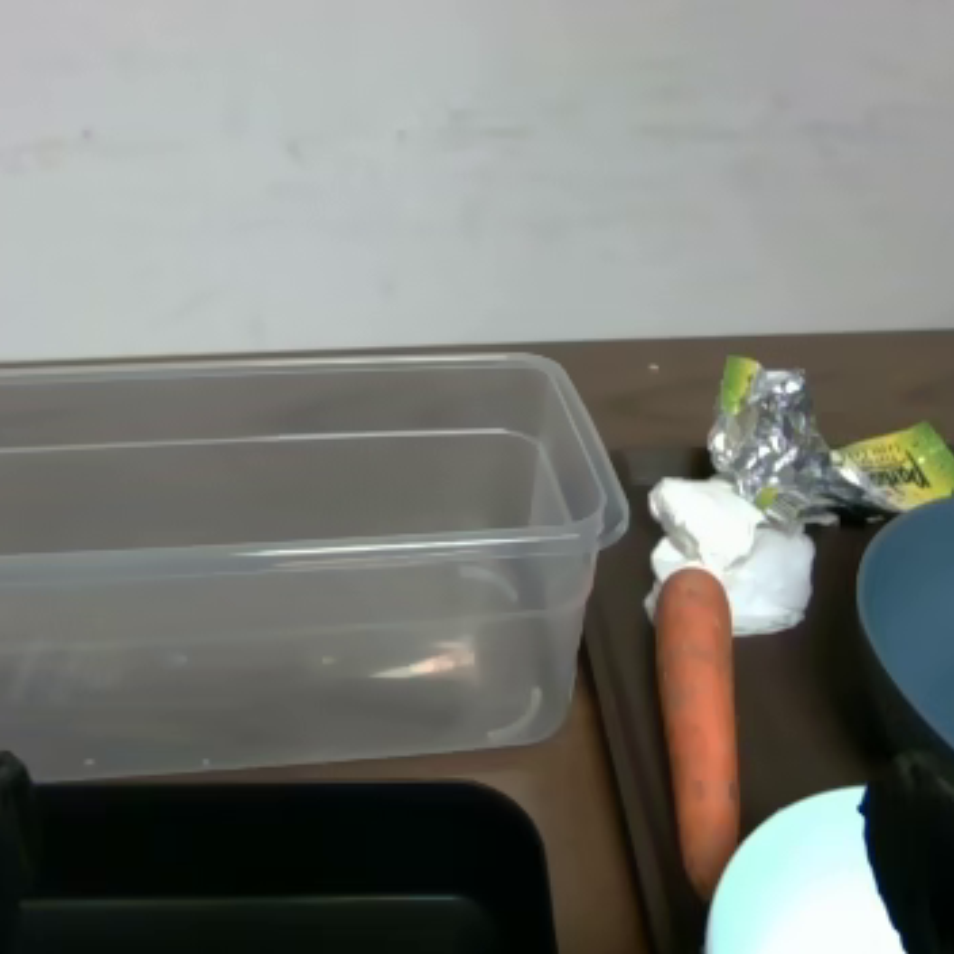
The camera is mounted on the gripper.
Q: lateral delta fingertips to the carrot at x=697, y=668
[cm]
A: It comes to 8 centimetres to the right.
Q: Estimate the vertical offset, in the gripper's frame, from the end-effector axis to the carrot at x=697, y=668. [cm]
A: Go 12 centimetres down.
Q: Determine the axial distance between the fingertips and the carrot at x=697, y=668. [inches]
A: 7 inches ahead.
